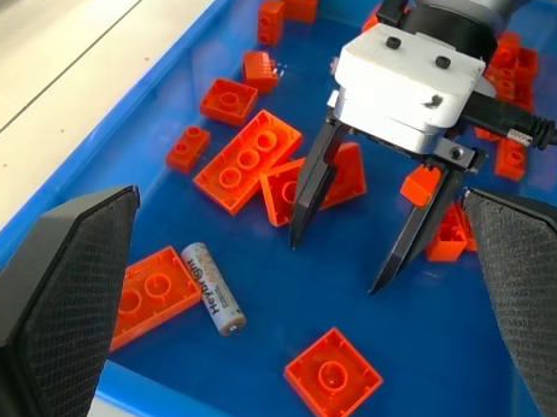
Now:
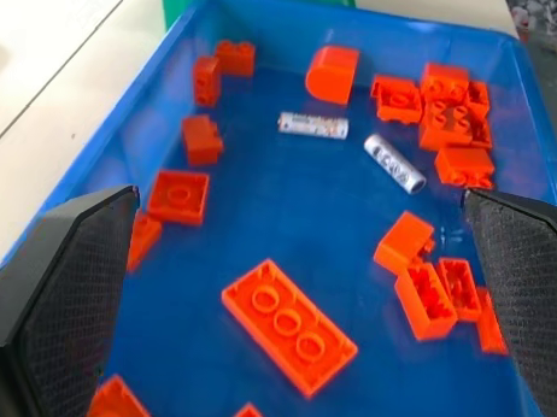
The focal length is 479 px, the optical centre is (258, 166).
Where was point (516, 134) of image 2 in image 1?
[555, 97]
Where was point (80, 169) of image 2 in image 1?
[155, 75]
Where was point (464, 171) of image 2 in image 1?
hidden
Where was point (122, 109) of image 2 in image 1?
[194, 31]
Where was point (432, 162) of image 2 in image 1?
hidden
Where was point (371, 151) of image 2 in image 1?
hidden
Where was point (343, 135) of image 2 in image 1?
hidden
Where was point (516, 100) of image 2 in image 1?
out of view
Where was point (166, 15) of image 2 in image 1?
out of view
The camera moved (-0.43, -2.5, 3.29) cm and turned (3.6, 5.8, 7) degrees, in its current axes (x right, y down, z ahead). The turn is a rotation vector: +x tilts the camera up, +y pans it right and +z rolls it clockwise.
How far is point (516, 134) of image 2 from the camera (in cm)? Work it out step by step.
In image 1: (555, 97)
Lens distortion: small
With the camera's turn undone = (555, 97) rotated by (-3.6, -5.8, -7) degrees = (482, 100)
Shift in x = 482 - 516 = -34 px
Pixels from centre = 482 - 258 = 224 px
Depth = (focal length * move right - pixels from centre * move ahead) / shift = (479 * (-0.43) - 224 * 3.29) / (-34) = (-205.97 - 736.96) / (-34) = -942.93 / (-34) = 27.7 cm
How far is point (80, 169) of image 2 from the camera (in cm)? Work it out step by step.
In image 1: (155, 75)
Lens distortion: small
With the camera's turn undone = (155, 75) rotated by (-3.6, -5.8, -7) degrees = (95, 120)
Shift in y = 120 - 169 = -49 px
Pixels from centre = 120 - 166 = -46 px
Depth = (focal length * move down - pixels from centre * move ahead) / shift = (479 * (-2.5) - (-46) * 3.29) / (-49) = (-1197.5 - (-151.34)) / (-49) = -1046.16 / (-49) = 21.4 cm
